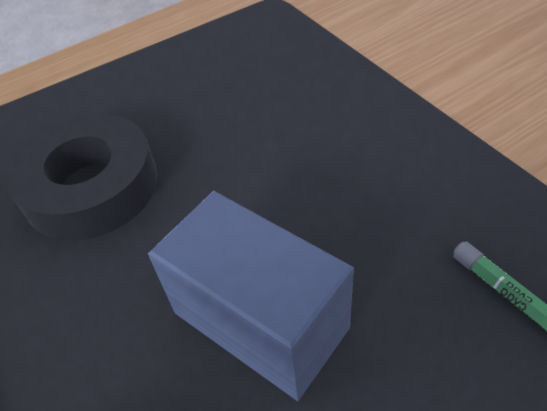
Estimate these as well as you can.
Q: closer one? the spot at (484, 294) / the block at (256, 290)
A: block at (256, 290)
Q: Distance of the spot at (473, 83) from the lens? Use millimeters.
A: 290
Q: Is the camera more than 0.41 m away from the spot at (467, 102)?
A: no
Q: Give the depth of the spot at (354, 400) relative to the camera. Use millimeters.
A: 183
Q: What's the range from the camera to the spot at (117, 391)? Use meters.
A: 0.192
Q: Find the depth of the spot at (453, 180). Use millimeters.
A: 245
